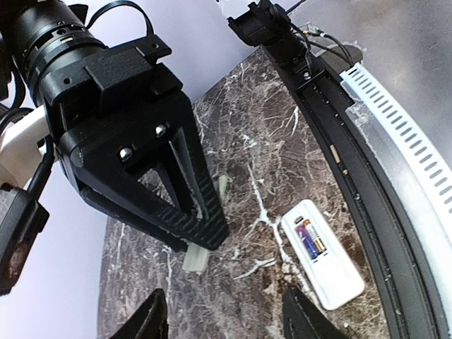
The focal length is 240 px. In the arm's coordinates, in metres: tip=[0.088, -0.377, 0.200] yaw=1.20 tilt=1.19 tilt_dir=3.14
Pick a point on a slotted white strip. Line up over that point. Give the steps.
Slotted white strip: at (426, 162)
Where the gripper would land: (341, 300)
Gap right in the image ~ 0.130 m
Gap up in the image ~ 0.112 m
Image right, in the arm's axes = (cos(yaw), sin(yaw)) = (cos(1.20), sin(1.20)) = (0.362, 0.932)
Image up, in the arm's axes = (-sin(yaw), cos(yaw)) = (-0.932, 0.362)
Move = gap right * image right + gap up * image up = 0.130 * (0.362, 0.932) + 0.112 * (-0.932, 0.362) = (-0.057, 0.162) m
New position = tip + move = (0.088, -0.377) + (-0.057, 0.162) = (0.031, -0.215) m
Length of the move = sqrt((-0.057)**2 + 0.162**2) = 0.172 m
Lined up before the move (within 0.02 m)? 0.172 >= 0.02, so no
